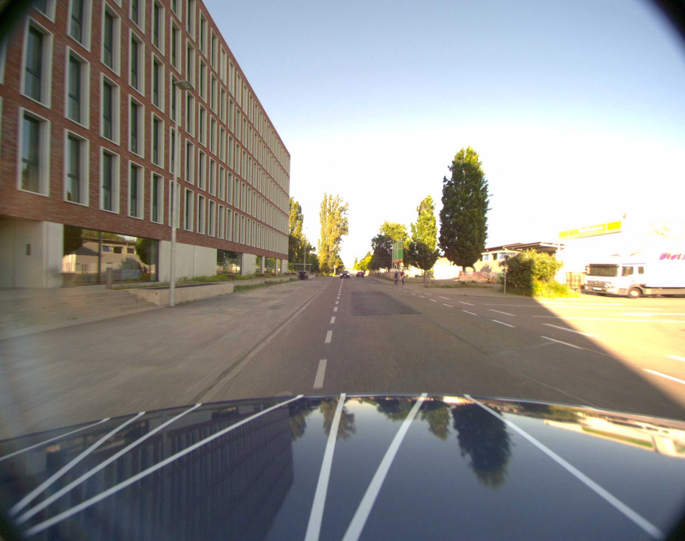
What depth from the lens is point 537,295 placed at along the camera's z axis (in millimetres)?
17116

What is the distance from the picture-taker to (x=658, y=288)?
16524 millimetres

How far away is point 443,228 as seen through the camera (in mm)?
24823

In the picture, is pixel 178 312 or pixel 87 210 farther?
pixel 87 210

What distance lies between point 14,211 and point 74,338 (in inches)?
277

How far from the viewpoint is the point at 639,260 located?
16744 millimetres

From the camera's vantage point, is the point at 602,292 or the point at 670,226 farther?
the point at 670,226

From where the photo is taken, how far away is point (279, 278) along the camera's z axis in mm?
28023

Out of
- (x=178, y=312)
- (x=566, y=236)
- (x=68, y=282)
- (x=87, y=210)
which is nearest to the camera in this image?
(x=178, y=312)

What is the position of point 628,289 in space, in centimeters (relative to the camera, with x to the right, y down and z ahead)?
(1990, 114, 1681)

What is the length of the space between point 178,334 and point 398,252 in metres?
39.7

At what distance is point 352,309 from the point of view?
10.4 m

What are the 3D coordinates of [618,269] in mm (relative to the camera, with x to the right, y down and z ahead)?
(19172, -252, 16784)

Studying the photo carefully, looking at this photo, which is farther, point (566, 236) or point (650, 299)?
point (566, 236)

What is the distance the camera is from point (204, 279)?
1595 centimetres

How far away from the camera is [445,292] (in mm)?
22393

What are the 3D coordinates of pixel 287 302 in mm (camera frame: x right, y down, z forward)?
(-2804, 1476, 12031)

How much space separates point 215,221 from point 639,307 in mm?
29463

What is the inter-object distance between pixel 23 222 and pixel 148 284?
5.98 meters

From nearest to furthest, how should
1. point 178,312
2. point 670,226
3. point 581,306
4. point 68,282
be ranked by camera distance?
point 178,312 → point 68,282 → point 581,306 → point 670,226

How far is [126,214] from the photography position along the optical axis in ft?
40.9

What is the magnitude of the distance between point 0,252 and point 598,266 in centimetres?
3347

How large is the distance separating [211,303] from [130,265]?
959 cm
